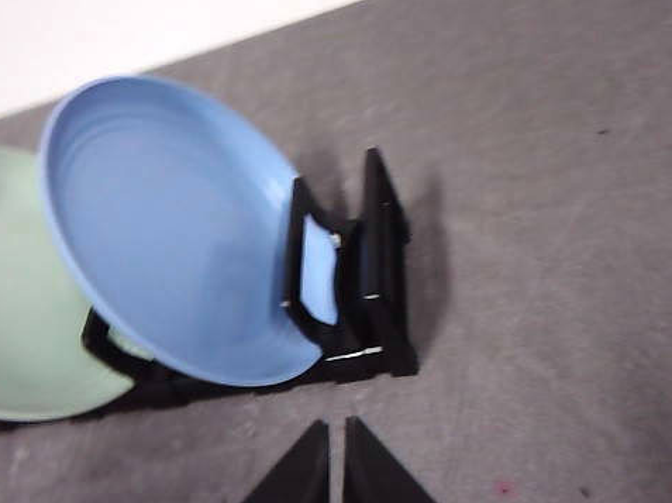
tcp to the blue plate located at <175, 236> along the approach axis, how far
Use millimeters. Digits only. 255
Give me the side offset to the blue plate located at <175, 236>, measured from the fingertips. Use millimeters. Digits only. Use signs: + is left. 93
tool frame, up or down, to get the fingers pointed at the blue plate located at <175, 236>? down
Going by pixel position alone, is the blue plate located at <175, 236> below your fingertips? no
